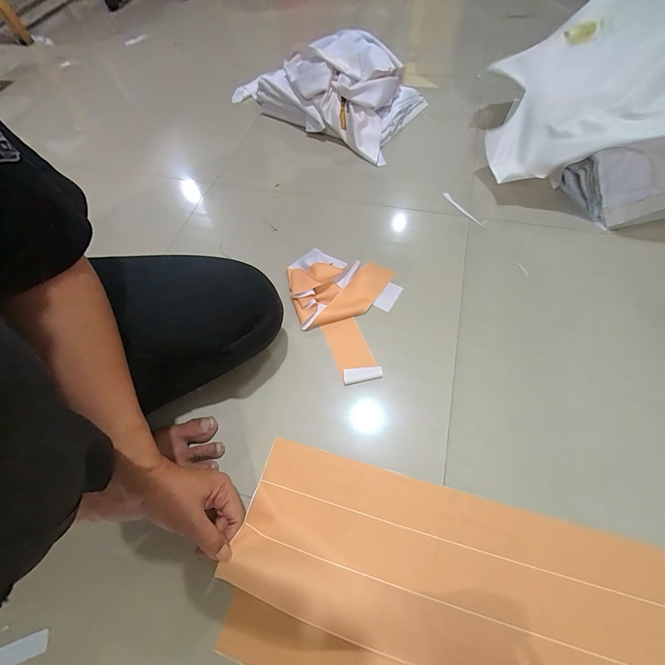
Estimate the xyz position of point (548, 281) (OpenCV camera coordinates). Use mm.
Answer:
(413, -97, 581)

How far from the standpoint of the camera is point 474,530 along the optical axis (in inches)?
14.72

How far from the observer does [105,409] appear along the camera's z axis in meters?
0.303

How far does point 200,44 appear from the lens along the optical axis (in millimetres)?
1438

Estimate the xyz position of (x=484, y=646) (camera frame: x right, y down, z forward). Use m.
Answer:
(0.161, 0.334, 0.323)

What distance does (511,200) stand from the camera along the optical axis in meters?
0.637

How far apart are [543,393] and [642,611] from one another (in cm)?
36.1

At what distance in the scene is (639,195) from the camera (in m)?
0.532

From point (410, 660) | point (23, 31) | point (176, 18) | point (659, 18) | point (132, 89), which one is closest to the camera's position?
point (410, 660)

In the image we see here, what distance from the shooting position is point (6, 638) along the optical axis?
0.349m

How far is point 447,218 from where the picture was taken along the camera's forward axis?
0.650m

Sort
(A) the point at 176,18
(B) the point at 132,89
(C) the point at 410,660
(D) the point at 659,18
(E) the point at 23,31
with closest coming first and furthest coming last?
(C) the point at 410,660 → (D) the point at 659,18 → (E) the point at 23,31 → (A) the point at 176,18 → (B) the point at 132,89

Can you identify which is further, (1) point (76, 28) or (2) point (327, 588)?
(1) point (76, 28)

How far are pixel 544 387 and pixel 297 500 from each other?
21.22 inches

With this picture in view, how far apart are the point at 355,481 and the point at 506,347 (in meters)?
0.430

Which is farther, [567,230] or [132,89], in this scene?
[132,89]

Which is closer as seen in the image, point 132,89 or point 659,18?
point 659,18

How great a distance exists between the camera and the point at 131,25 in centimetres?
146.5

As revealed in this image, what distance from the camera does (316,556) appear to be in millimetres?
368

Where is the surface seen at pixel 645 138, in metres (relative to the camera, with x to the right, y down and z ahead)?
(0.465, -0.289, 0.452)

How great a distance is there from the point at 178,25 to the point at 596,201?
75.17 inches

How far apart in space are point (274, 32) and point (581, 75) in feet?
3.899

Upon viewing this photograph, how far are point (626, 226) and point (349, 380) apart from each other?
0.576 metres
